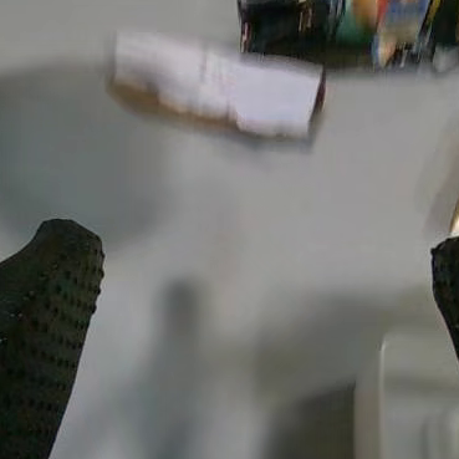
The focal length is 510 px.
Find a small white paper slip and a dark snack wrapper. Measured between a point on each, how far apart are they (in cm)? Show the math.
Small white paper slip: pixel (217, 87), depth ≈ 19.6 cm
Dark snack wrapper: pixel (368, 20), depth ≈ 20.7 cm
Gap across the image ≈ 6.9 cm
Depth gap = 20.7 - 19.6 = 1.1 cm
Distance = √(gap across the image² + depth gap²) = √(6.9² + 1.1²) = 7.0 cm
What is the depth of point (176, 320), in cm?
15.7
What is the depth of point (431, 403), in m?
0.125
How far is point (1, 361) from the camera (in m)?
0.063
